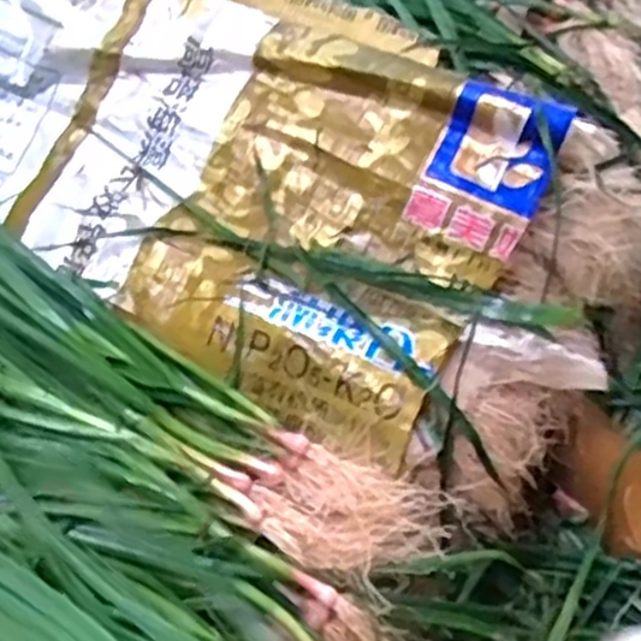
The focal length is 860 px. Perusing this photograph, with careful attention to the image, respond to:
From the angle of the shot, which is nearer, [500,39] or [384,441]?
[384,441]

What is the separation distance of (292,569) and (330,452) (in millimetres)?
88

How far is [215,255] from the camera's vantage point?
0.70 meters

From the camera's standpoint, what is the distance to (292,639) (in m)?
0.59

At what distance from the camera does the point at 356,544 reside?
2.003 ft

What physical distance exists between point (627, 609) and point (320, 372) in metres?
0.33

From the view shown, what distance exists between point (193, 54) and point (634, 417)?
0.57 m

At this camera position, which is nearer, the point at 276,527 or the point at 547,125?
the point at 276,527

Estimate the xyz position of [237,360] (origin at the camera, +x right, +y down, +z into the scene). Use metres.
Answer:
(-0.064, 0.030, 0.671)

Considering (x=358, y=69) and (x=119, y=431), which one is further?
(x=358, y=69)

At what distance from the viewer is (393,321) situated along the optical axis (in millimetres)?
667

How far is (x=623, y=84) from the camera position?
0.88 metres

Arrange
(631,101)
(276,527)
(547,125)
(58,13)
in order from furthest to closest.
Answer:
(631,101), (58,13), (547,125), (276,527)

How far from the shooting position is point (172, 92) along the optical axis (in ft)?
2.53

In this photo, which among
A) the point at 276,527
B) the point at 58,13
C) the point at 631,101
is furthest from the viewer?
the point at 631,101

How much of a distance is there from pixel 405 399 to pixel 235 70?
0.34m

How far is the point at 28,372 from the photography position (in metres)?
0.67

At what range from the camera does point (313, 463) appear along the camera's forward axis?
2.098 ft

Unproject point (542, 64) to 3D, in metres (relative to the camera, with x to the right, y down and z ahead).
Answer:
(0.226, -0.260, 0.864)

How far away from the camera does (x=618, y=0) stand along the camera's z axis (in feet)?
2.96

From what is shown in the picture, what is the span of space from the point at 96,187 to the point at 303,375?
257mm

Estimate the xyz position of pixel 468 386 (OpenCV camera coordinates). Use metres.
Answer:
(0.112, 0.050, 0.662)

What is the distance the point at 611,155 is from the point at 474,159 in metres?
0.15
